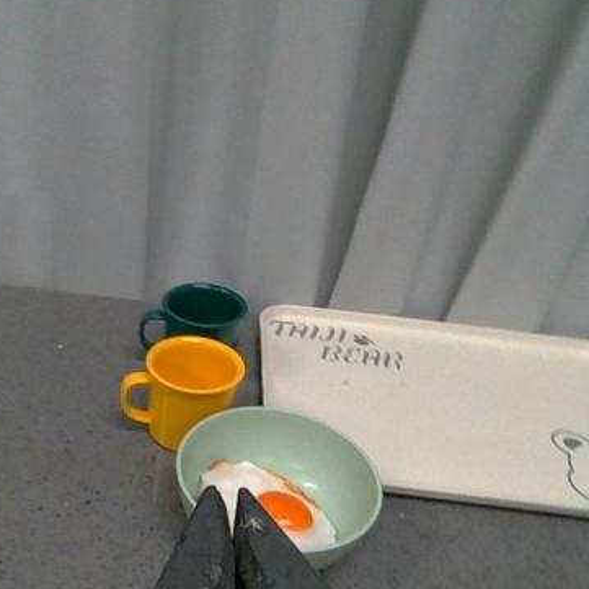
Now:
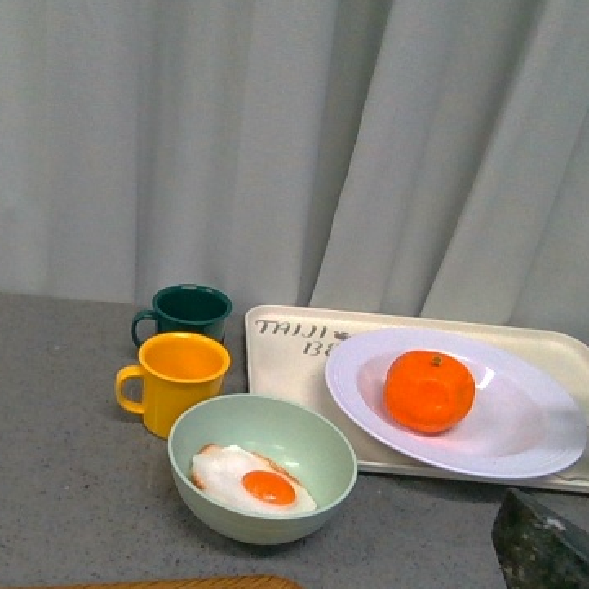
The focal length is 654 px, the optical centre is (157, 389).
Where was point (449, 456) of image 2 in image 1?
[477, 478]
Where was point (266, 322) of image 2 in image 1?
[282, 323]
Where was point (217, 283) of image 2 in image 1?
[232, 280]
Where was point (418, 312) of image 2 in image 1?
[444, 315]
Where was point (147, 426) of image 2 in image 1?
[154, 437]
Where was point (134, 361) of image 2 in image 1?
[141, 365]
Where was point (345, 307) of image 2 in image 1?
[366, 309]
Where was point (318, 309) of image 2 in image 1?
[338, 310]
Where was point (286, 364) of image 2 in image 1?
[302, 370]
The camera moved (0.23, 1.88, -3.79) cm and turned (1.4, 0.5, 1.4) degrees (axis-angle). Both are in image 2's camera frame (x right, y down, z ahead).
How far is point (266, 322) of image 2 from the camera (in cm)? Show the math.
Same point in image 1: (282, 323)
Lens distortion: small
Corrected for the turn = (282, 323) rotated by (-1.4, -0.5, -1.4) degrees = (274, 336)
Shift in y = 336 - 322 = 14 px
Pixels from centre = 336 - 389 = -53 px
Depth = (focal length × move down - pixels from centre × move ahead) / shift = (654 × 1.88 - (-53) × (-3.79)) / 14 = (1229.52 - 200.87) / 14 = 1028.65 / 14 = 73.5 cm
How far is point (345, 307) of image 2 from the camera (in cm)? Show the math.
Same point in image 1: (366, 309)
Lens distortion: small
Corrected for the turn = (366, 309) rotated by (-1.4, -0.5, -1.4) degrees = (357, 320)
Shift in y = 320 - 307 = 13 px
Pixels from centre = 320 - 389 = -69 px
Depth = (focal length × move down - pixels from centre × move ahead) / shift = (654 × 1.88 - (-69) × (-3.79)) / 13 = (1229.52 - 261.51) / 13 = 968.01 / 13 = 74.5 cm
